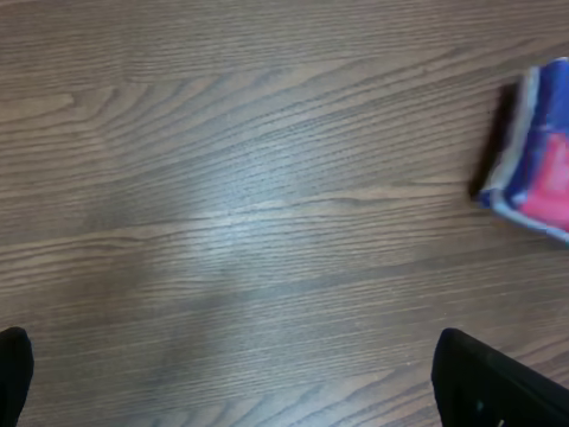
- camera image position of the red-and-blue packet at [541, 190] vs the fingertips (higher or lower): higher
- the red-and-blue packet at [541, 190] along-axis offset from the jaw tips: 0.214 meters
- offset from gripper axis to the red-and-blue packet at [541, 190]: right 0.253 meters and down 0.045 meters
